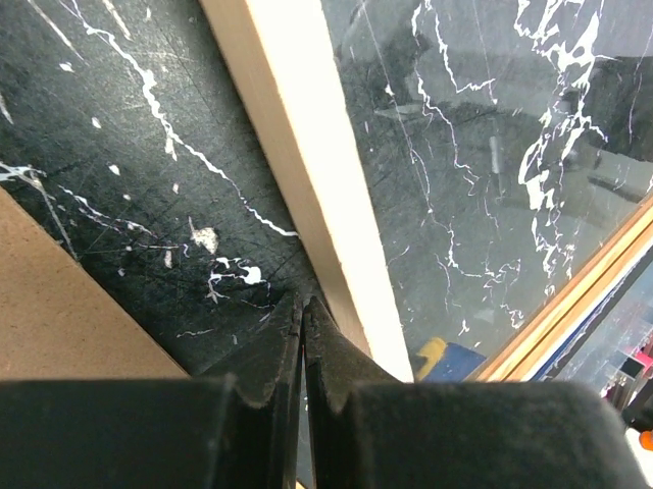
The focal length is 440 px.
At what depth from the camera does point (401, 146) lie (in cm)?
14.8

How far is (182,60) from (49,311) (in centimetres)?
6.2

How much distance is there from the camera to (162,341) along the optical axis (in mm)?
123

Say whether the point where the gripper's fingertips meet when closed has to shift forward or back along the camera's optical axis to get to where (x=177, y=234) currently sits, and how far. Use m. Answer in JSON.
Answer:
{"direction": "back", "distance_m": 0.039}

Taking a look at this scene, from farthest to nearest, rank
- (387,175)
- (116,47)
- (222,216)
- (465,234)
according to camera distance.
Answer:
(465,234)
(387,175)
(222,216)
(116,47)

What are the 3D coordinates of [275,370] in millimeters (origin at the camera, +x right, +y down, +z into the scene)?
(-10, 24, 82)

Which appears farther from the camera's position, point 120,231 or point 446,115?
point 446,115

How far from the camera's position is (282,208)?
128mm

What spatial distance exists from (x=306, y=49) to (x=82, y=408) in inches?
3.32

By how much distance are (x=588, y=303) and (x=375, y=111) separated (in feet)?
0.993

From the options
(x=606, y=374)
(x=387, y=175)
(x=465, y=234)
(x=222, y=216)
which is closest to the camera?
(x=222, y=216)

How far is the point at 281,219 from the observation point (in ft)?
0.425

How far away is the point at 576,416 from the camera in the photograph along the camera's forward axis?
3.2cm

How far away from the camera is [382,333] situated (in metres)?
0.166

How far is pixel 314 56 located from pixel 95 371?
9.3 centimetres

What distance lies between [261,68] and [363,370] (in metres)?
0.065

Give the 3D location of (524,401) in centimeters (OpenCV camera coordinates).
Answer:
(1.5, 1.2, 3.3)

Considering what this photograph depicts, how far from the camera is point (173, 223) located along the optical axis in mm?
108

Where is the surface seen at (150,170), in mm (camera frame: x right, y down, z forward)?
(-40, -17, 98)

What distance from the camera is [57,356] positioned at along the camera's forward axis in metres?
0.100

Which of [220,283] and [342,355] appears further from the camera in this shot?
[220,283]

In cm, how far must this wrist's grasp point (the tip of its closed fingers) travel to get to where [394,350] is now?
5.2

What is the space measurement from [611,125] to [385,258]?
173mm

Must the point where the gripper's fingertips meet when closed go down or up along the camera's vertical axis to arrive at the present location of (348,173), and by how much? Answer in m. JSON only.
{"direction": "up", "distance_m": 0.038}

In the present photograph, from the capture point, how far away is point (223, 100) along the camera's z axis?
101 mm

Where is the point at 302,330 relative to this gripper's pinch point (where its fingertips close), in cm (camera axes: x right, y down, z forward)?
(0.3, 0.2, -3.8)

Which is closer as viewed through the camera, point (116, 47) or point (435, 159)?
point (116, 47)
